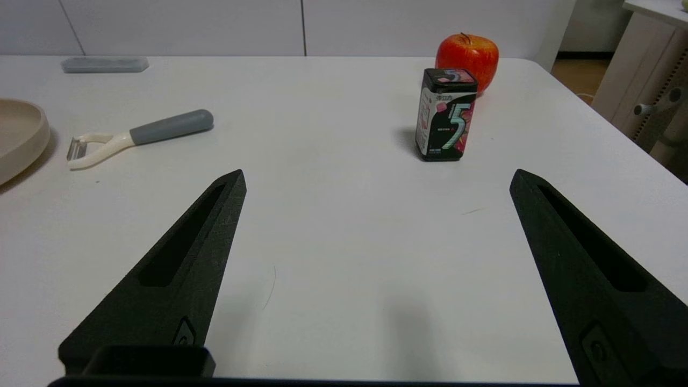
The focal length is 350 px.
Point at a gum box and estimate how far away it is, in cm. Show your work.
Position in the image: (448, 114)
Endpoints: (439, 161), (452, 68)
Size in the image = √((452 − 439)² + (161 − 68)²) = 94 px
Real size ≈ 8.9 cm
Distance from the camera = focal length × real size ÷ size in the image = 350 × 8.9 ÷ 94 = 33.1 cm
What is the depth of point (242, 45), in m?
0.633
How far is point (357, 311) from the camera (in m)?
0.223
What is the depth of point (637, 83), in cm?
123.3
